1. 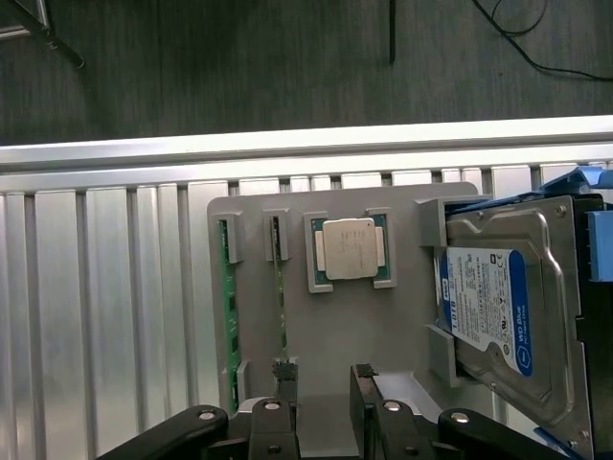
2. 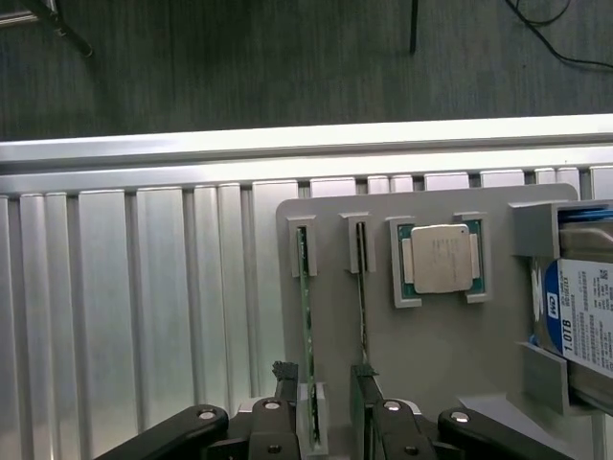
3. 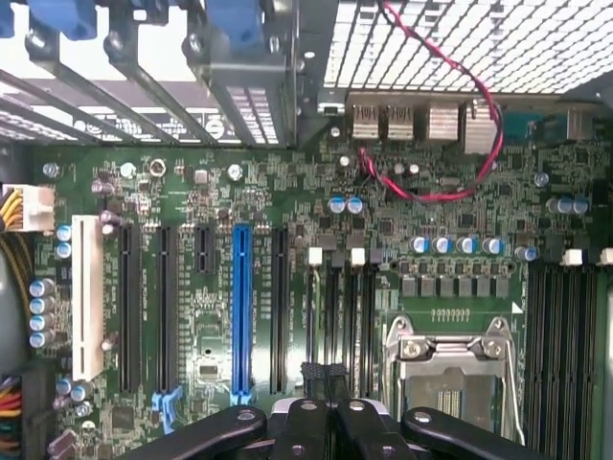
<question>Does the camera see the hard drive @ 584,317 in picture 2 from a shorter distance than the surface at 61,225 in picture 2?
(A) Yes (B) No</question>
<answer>(A) Yes</answer>
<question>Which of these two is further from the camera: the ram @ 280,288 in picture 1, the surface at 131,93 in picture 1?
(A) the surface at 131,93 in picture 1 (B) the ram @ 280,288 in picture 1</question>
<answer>(A) the surface at 131,93 in picture 1</answer>
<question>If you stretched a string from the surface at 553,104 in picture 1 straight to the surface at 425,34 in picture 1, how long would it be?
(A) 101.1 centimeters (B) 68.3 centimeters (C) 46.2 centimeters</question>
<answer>(C) 46.2 centimeters</answer>
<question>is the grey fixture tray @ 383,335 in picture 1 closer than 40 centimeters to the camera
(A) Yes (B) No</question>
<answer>(A) Yes</answer>
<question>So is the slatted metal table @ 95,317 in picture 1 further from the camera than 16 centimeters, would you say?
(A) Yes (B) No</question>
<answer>(A) Yes</answer>
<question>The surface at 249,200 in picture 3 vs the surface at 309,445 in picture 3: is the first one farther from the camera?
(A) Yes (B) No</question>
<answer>(A) Yes</answer>
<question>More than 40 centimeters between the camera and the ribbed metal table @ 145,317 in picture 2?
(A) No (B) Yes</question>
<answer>(A) No</answer>
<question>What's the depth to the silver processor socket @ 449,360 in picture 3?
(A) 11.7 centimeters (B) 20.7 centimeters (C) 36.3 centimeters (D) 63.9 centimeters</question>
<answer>(B) 20.7 centimeters</answer>
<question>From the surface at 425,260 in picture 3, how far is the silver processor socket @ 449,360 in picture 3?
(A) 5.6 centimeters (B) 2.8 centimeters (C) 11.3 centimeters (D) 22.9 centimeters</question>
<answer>(A) 5.6 centimeters</answer>
